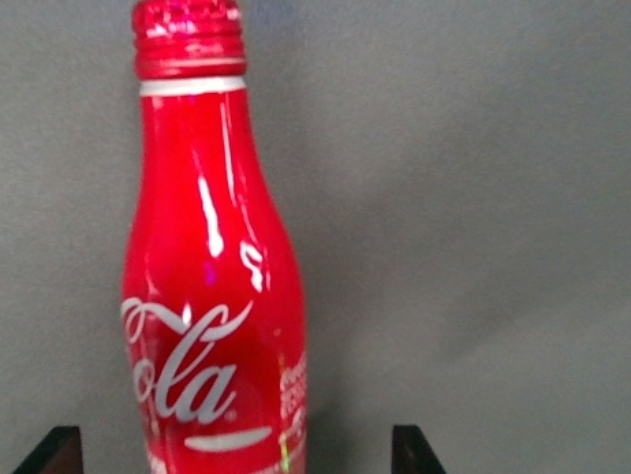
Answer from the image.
<question>Tell me how to nudge the arm so it's aiming right at the bottle near (217, 323).</question>
<answer>0cm left and 4cm up</answer>
